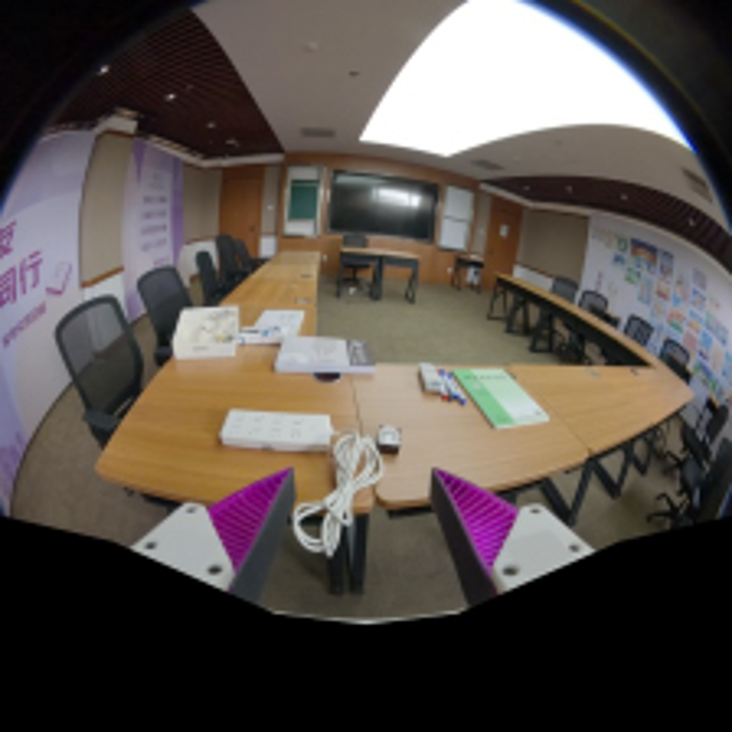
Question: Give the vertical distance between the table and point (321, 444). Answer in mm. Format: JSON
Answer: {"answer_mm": 23}

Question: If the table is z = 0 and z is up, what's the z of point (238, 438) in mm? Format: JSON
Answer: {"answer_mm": 24}

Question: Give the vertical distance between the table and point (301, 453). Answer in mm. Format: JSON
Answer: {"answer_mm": 0}

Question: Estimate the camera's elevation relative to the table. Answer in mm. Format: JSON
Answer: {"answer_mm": 405}

